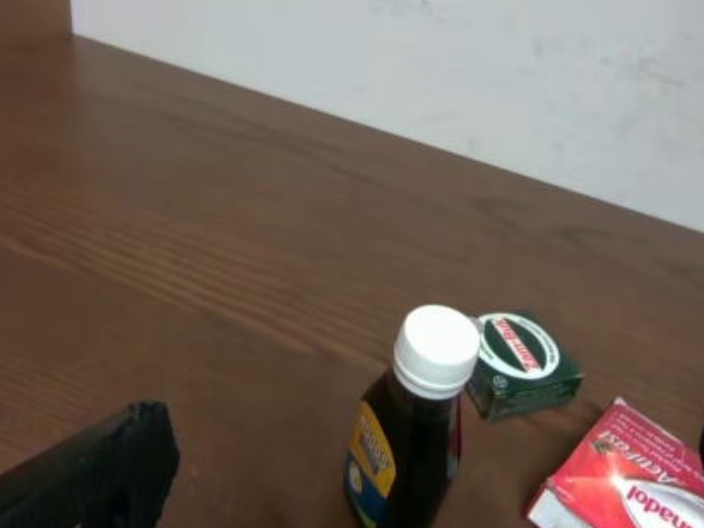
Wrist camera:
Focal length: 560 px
**Determine the displacement, expressed in the gripper frame, that brings the fingertips to the small dark bottle. Reply in plain English.**
0.3 inches left, 3.6 inches down and 3.2 inches forward in the hand's frame.

**Is the red-and-white box at (624, 491) beyond where the jaws end up after a 5.7 inches advance along their pointing direction? Yes or no?**
no

**quick one: wrist camera frame, up or down for the fingers to point at the red-and-white box at (624, 491)
Answer in a sentence.**
Go down.

**Compute the lateral displacement of the green box at (526, 379) from the center of the fingertips. Tell me briefly.**
Should be 2.3 inches right.

**Exercise: find the lateral displacement from the fingertips to the red-and-white box at (624, 491). Tell me briefly.**
About 3.6 inches right.

**Depth estimate for the green box at (526, 379), please. Answer in a sentence.**
It's roughly 12.4 inches from the lens.

